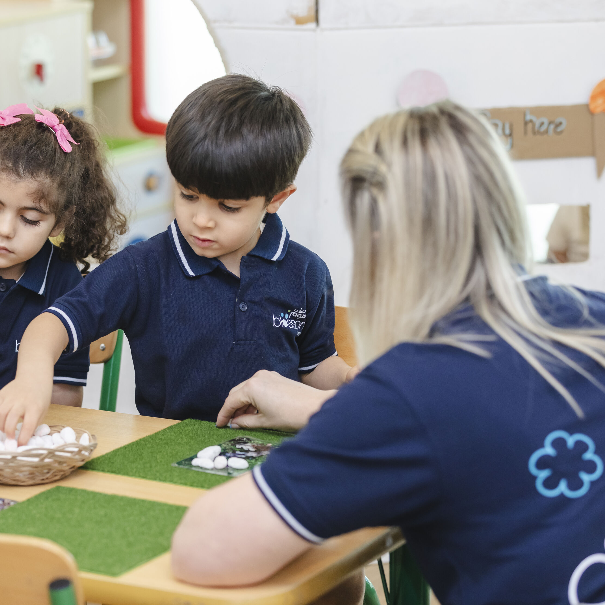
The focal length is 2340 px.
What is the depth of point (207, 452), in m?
2.342
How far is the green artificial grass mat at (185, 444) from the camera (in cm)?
236.3
